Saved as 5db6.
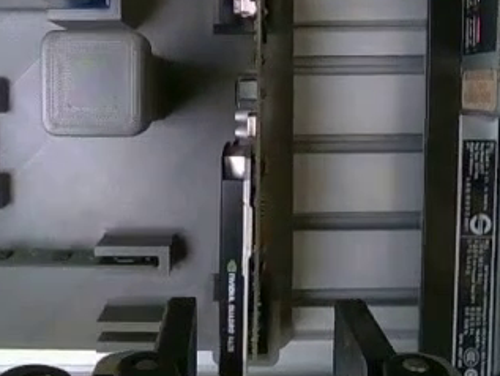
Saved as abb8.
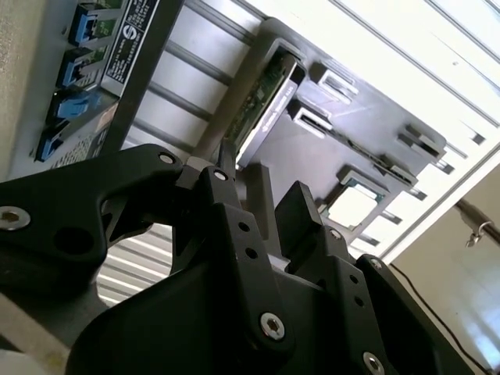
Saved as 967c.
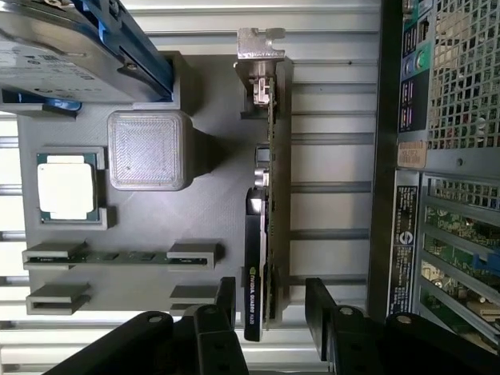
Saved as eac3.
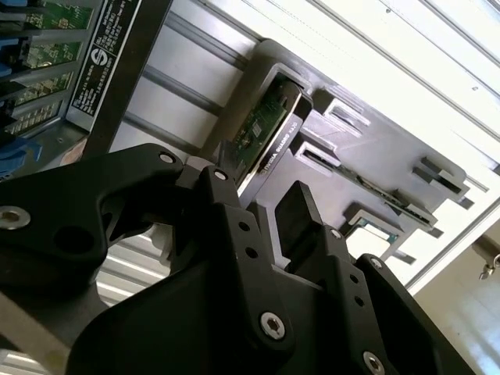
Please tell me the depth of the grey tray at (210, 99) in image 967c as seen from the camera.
24.4 centimetres.
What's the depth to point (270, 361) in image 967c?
27.5 centimetres.
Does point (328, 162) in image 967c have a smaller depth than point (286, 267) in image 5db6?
Yes.
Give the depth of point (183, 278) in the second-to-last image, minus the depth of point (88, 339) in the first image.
-6.0 centimetres.
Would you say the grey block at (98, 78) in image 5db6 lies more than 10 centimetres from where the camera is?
Yes.
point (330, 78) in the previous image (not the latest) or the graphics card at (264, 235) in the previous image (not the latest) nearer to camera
The graphics card at (264, 235) in the previous image (not the latest).
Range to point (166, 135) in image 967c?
11.1 centimetres.
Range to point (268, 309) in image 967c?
19.0 centimetres.
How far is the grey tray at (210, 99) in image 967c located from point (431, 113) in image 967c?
15.2 centimetres.
